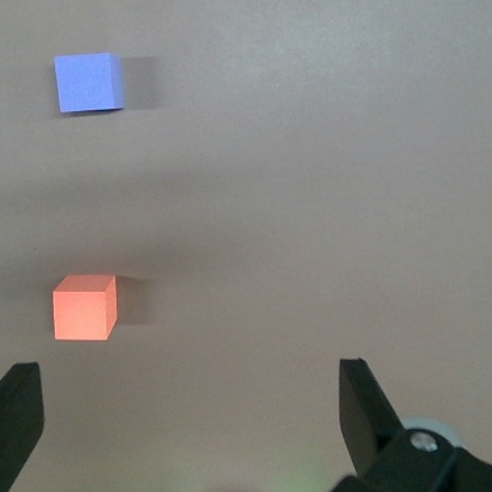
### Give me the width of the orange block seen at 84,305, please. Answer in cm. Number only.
7.8

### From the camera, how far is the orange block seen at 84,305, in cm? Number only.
58.6

